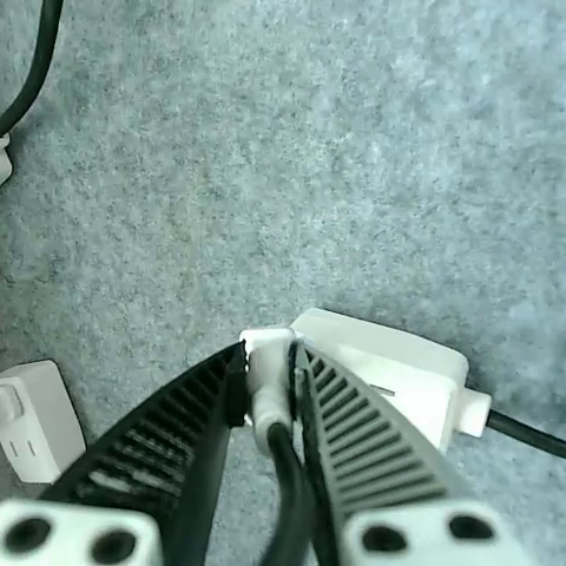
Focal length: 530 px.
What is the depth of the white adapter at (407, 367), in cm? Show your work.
Real size ≈ 4.7 cm
Edges: (341, 315), (482, 427)
Size in pixels = √((482 − 341)² + (427 − 315)²) = 180 px
Depth = focal length × real size ÷ size in pixels = 530 × 4.7 ÷ 180 = 13.8 cm
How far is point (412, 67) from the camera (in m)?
0.134
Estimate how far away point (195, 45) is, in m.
0.160
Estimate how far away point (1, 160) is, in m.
0.201
